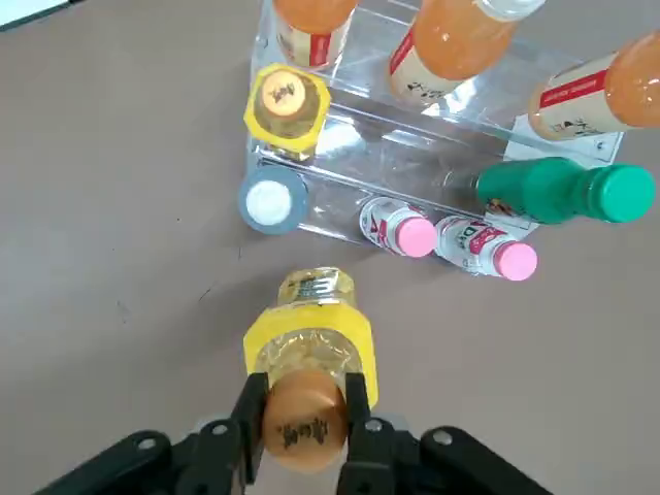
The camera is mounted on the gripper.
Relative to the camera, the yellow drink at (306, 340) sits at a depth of 18 centimeters.
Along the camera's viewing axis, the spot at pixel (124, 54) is 53 centimeters out.
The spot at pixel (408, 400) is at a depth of 63 centimeters.
